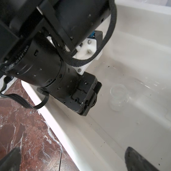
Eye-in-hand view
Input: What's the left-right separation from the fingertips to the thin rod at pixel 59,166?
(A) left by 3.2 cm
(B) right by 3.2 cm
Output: (A)
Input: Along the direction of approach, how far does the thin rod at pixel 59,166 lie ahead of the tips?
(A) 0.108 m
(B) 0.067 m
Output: (A)
